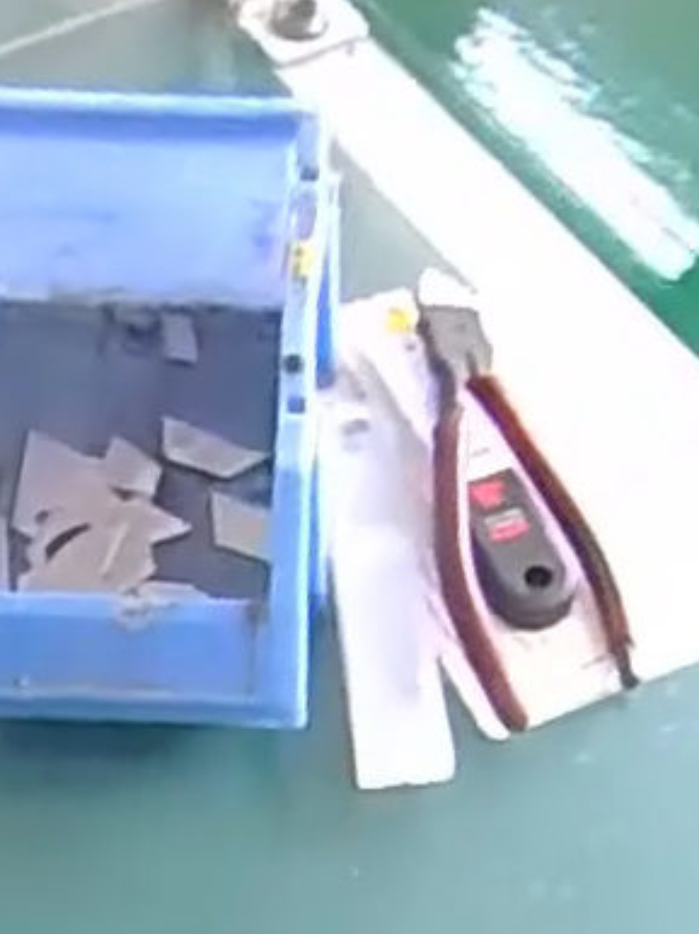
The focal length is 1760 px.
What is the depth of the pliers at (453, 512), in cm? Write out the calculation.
Edges: (471, 306), (625, 691)
Real size across the line of sight ≈ 12.0 cm
Apparent size = √((625 - 471)² + (691 - 306)²) = 415 px
Distance = focal length · real size / apparent size = 1760 · 12.0 / 415 = 50.9 cm
